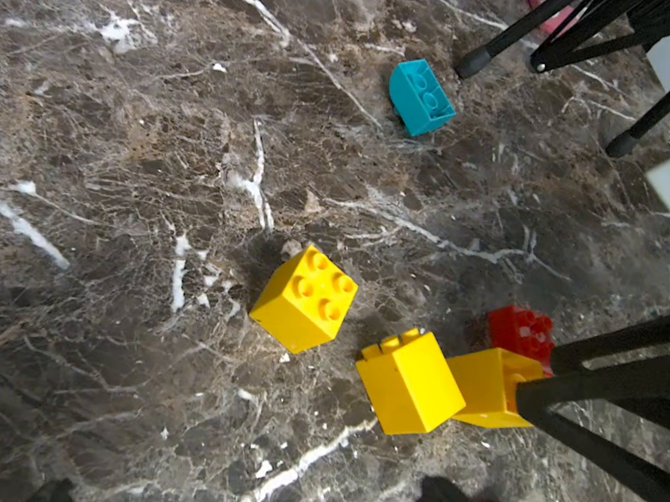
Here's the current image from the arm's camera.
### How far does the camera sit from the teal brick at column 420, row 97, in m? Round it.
0.35 m from the camera.

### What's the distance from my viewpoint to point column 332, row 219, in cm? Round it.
The depth is 28 cm.

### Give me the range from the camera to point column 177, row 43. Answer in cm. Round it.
Close to 26 cm.

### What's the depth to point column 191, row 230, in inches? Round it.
It's 9 in away.

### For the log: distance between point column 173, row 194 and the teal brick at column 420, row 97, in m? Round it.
Best guess: 0.21 m.

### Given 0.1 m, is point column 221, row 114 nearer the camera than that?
No

